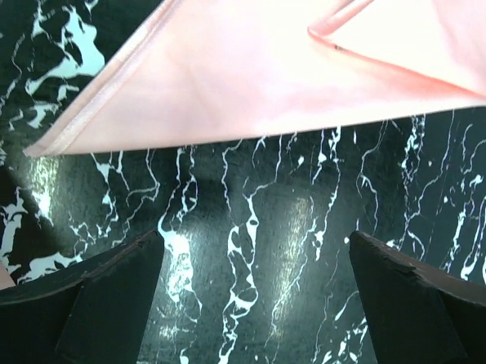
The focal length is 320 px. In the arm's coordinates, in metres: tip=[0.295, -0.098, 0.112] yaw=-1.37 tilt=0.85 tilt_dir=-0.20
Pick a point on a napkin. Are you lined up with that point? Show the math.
Napkin: pixel (269, 73)
Where the gripper would land if lowered vertically: (204, 211)
Offset right in the image ≈ 0.048 m
Offset up in the image ≈ 0.106 m
Image right, in the arm's axes = (cos(yaw), sin(yaw)) = (cos(-1.37), sin(-1.37)) = (0.199, -0.980)
Image up, in the arm's axes = (-sin(yaw), cos(yaw)) = (0.980, 0.199)
Move = offset right * image right + offset up * image up = 0.048 * (0.199, -0.980) + 0.106 * (0.980, 0.199) = (0.113, -0.026) m
Target = tip + move = (0.295, -0.098) + (0.113, -0.026) = (0.408, -0.124) m
Length of the move = sqrt(0.113^2 + (-0.026)^2) = 0.116 m
Lined up (within 0.02 m)? 0.116 >= 0.02, so no
